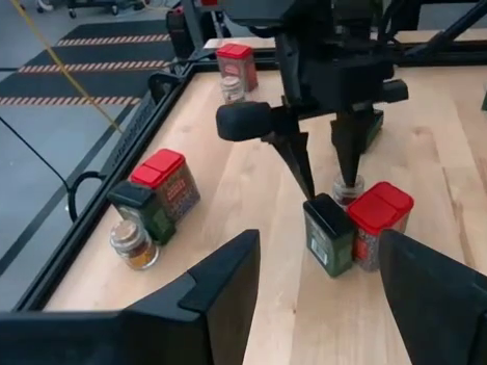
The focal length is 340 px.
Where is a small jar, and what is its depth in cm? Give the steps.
Pixel: (132, 243)
Edge pixels: (116, 224), (151, 264)
Apparent span = √((151 - 116)² + (264 - 224)²) = 53 px
Real span ≈ 6.6 cm
Distance = focal length × real span / apparent span = 340 × 6.6 / 53 = 42.3 cm
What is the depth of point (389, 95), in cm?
31.4
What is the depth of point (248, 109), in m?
0.28
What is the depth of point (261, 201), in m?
0.48
